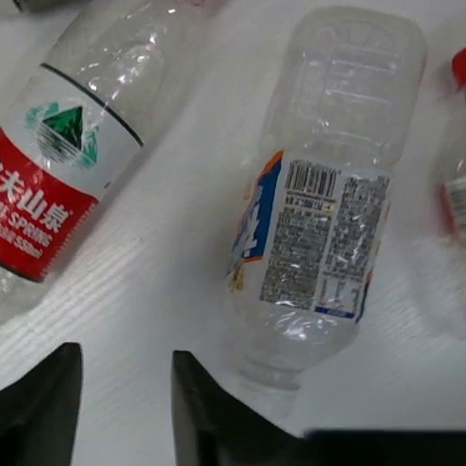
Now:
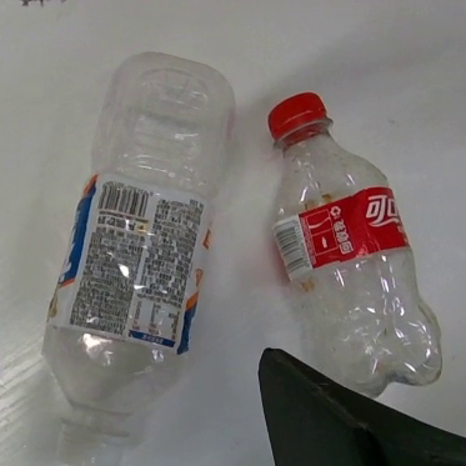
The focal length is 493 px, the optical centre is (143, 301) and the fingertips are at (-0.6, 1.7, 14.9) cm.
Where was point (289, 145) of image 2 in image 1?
out of view
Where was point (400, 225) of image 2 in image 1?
out of view
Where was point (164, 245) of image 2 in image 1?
[350, 224]
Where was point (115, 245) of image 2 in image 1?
[303, 225]
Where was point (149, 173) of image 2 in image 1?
[336, 149]
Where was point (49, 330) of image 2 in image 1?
[236, 300]
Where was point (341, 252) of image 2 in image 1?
out of view
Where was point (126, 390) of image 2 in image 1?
[303, 353]
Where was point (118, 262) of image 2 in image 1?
[305, 242]
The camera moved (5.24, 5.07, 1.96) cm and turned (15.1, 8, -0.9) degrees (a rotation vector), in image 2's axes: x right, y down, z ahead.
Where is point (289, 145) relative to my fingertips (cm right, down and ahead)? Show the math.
Same point in image 1: out of view, so can't triangulate
Depth by eye ≈ 26.5 cm
Right of the camera = (x − centre x) × depth / focal length = (289 − 143) × 26.5 / 493 = 7.8 cm
Down from the camera = (y − centre y) × depth / focal length = (145 − 301) × 26.5 / 493 = -8.4 cm
Offset = (right, down, depth) − fingertips = (7.8, -8.4, 26.5) − (-0.6, 1.7, 14.9) = (8.4, -10.1, 11.6) cm
Between the fingers? no
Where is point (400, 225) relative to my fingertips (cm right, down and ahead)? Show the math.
Same point in image 1: out of view, so can't triangulate
Depth by eye ≈ 23.7 cm
Right of the camera ≈ 12.5 cm
Down from the camera ≈ -3.7 cm
Offset = (right, down, depth) − fingertips = (12.5, -3.7, 23.7) − (-0.6, 1.7, 14.9) = (13.1, -5.4, 8.8) cm
Between the fingers? no
